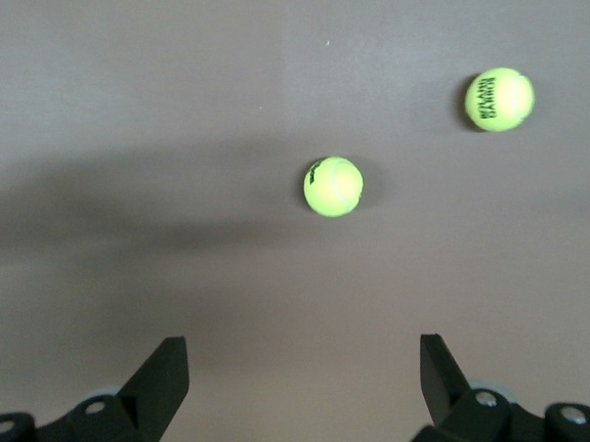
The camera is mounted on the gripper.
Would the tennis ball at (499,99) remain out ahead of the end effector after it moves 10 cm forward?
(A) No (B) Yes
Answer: (B) Yes
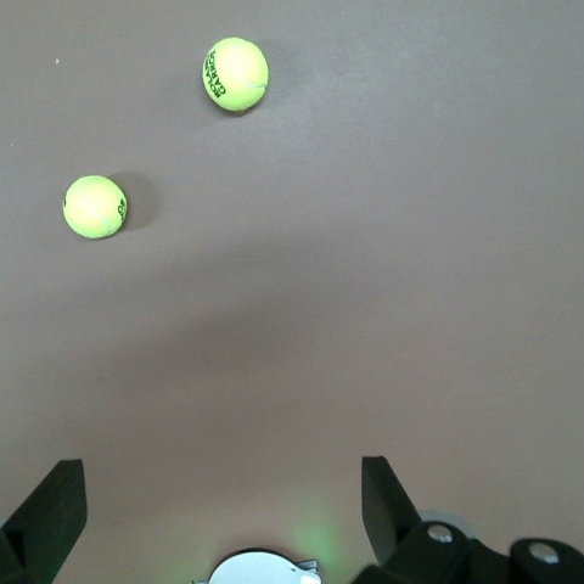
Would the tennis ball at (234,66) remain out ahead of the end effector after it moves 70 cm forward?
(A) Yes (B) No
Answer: (B) No
